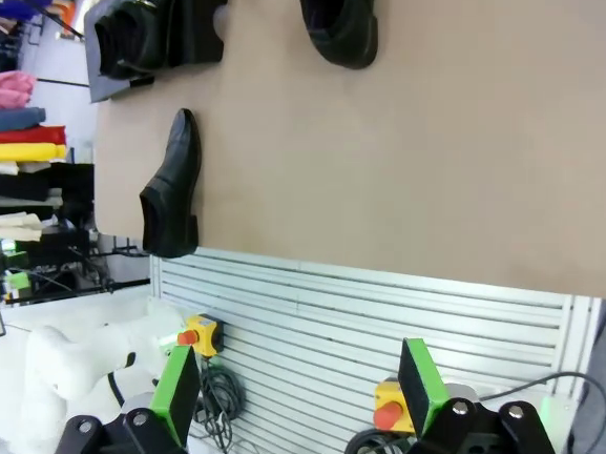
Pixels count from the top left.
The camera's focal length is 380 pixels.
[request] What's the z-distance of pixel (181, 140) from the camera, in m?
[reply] Around 0.650m.
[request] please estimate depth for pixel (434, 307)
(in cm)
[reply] That's 57.8cm.
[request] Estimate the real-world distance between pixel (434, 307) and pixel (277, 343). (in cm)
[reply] 34.8cm
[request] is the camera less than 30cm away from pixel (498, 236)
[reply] no
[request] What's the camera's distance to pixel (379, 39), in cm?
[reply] Its depth is about 45.8cm.
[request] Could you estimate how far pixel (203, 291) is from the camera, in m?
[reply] Maybe 0.907m.
